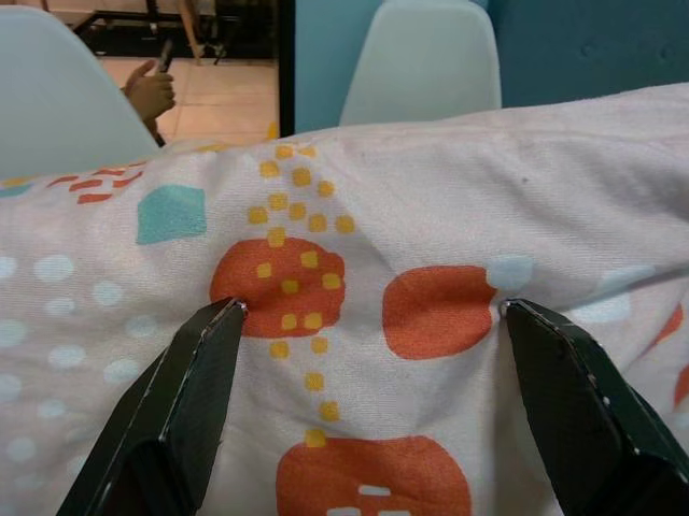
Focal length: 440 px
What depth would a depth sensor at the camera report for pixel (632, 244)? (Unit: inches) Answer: 4.3in
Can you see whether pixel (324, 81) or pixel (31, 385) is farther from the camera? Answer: pixel (324, 81)
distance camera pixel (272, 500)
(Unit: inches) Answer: 4.1in
